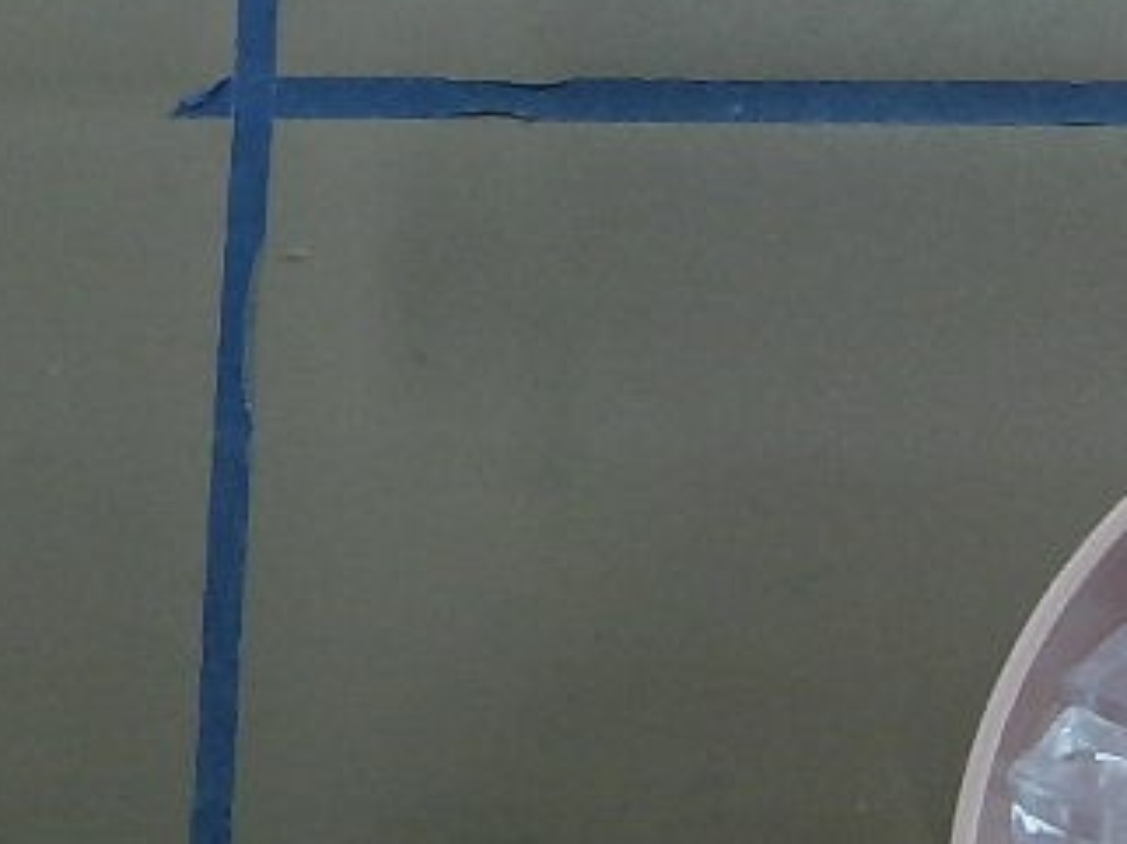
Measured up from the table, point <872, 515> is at 0.0 cm.
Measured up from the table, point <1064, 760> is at 5.0 cm.
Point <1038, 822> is 5.3 cm above the table.
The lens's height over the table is 36.6 cm.
